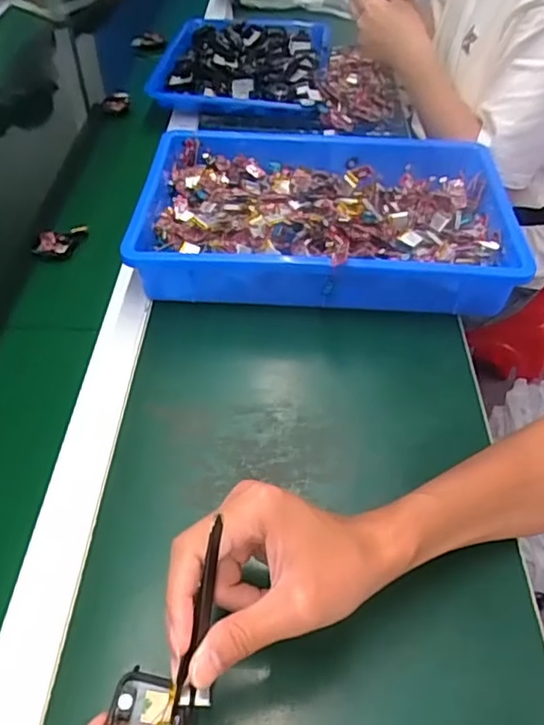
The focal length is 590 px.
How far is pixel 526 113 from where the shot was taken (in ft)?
2.28

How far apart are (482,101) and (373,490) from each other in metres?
0.58

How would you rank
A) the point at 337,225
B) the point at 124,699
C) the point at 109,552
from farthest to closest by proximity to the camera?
the point at 337,225 → the point at 109,552 → the point at 124,699

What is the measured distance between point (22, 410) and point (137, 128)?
1.729ft

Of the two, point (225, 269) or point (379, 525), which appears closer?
point (379, 525)

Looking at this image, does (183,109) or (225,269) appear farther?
(183,109)

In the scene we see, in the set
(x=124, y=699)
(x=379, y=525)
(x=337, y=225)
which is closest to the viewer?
(x=124, y=699)

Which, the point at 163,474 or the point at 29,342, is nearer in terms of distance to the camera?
the point at 163,474

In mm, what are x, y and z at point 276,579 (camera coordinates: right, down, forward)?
(3, 114, 308)

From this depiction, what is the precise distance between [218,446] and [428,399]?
18.4 centimetres

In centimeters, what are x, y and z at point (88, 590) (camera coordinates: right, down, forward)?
(-12.0, 14.9, 38.3)

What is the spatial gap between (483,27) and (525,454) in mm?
623

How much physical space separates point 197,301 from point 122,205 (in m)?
0.39

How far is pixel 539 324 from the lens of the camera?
104.8 centimetres

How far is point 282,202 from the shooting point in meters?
0.60

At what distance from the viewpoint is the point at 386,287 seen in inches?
21.39

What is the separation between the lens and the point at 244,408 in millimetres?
490

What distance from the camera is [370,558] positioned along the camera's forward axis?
1.071ft

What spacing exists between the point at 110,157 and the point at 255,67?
0.815ft

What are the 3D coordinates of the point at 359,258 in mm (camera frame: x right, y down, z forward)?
(77, -91, 524)

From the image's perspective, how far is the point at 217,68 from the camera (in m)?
0.86

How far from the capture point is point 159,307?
0.57 m

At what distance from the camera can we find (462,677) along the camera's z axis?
13.98 inches
